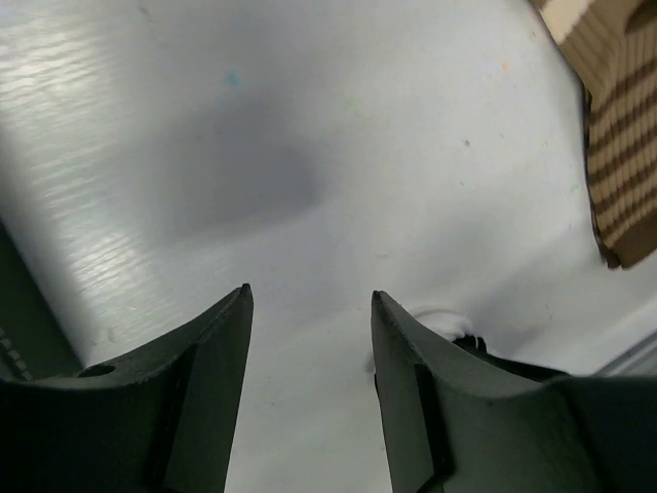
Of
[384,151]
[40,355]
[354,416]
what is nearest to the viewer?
[40,355]

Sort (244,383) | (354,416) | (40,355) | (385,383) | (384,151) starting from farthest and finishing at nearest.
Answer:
(354,416) → (244,383) → (384,151) → (40,355) → (385,383)

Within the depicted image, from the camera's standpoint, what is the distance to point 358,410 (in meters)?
0.273

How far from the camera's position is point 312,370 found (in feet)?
0.795

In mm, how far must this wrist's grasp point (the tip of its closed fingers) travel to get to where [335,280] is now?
74

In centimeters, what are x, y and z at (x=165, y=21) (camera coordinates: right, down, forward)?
(-6.0, -8.4, 14.7)

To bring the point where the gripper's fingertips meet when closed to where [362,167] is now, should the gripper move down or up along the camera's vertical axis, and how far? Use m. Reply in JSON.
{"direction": "up", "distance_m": 0.058}

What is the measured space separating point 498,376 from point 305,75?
0.482 feet

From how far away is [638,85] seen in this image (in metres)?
0.243

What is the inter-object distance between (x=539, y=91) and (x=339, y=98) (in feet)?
0.408

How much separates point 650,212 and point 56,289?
38.4cm

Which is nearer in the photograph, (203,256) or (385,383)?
(385,383)

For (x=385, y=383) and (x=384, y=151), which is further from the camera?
(x=384, y=151)

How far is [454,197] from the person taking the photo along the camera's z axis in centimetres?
23.2

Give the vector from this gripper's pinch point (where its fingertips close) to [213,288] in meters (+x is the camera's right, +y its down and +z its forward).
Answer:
(-0.050, 0.001, 0.047)

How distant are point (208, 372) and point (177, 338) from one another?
1.1 cm

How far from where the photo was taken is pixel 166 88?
156mm

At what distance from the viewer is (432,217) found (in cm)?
23.2

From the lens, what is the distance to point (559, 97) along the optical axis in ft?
0.764

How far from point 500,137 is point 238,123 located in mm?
148

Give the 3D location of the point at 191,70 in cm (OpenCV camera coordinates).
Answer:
(-5.3, -7.0, 15.6)

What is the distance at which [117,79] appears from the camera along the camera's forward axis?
0.487 ft

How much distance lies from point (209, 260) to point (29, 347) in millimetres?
77

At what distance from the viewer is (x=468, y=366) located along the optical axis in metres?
0.079

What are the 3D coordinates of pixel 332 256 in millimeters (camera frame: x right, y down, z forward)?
(3, 4, 216)

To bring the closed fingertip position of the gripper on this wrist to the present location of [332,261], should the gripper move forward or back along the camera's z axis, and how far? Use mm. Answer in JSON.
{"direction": "forward", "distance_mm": 68}

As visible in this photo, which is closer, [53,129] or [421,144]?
[53,129]
